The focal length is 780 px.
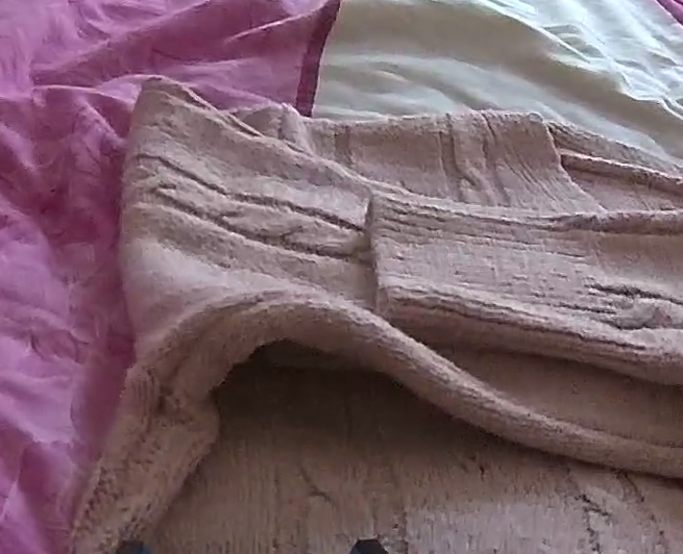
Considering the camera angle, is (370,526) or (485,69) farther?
(485,69)

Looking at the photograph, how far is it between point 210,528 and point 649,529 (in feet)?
0.381

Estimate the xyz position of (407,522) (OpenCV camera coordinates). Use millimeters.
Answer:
(16, 57, 177)

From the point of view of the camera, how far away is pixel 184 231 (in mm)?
244

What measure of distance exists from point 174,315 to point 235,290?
2.2cm

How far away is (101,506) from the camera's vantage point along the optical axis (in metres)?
0.159

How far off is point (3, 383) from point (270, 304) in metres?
0.076

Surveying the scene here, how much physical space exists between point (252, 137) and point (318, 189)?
35 millimetres

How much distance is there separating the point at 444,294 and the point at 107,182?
134 mm

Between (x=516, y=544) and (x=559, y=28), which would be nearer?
(x=516, y=544)

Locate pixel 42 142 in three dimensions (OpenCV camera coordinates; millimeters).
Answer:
(-117, -56, 289)

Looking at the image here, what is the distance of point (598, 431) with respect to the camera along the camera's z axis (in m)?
0.209

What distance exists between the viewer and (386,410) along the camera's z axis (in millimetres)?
206

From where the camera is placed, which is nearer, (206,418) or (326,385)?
(206,418)

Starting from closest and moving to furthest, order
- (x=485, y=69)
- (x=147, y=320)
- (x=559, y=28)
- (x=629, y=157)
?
(x=147, y=320) → (x=629, y=157) → (x=485, y=69) → (x=559, y=28)

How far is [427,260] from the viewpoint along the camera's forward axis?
25.1 cm

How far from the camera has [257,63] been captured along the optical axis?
0.392 m

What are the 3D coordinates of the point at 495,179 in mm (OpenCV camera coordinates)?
(69, -44, 339)

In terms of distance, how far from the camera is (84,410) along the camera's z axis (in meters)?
0.194

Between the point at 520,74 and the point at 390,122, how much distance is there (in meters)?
0.126

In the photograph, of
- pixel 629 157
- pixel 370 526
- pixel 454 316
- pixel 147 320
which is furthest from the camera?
pixel 629 157

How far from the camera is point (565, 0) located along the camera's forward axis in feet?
1.911

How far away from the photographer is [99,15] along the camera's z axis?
1.291ft
